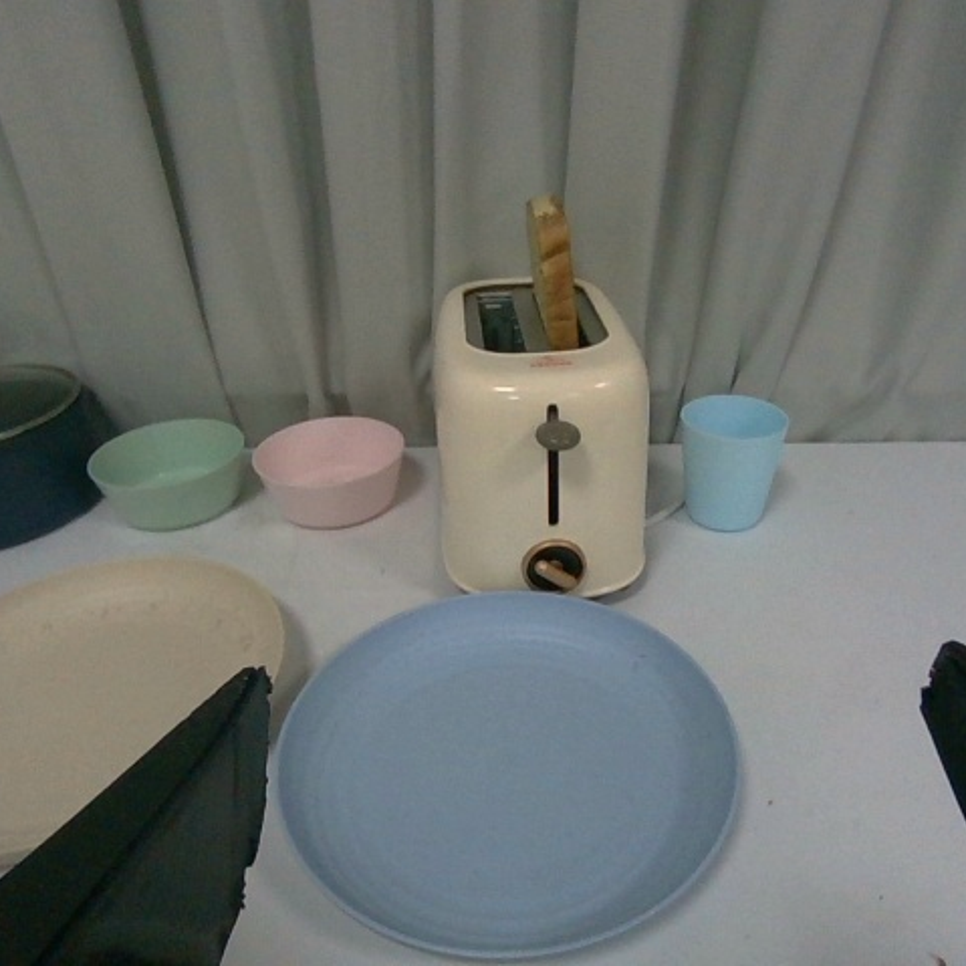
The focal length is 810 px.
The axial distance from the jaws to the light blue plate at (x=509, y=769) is 206 mm.
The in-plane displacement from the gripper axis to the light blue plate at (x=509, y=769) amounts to 4 mm left and 256 mm down.
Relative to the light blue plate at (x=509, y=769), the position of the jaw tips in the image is higher.
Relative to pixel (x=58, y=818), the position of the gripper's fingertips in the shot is higher.
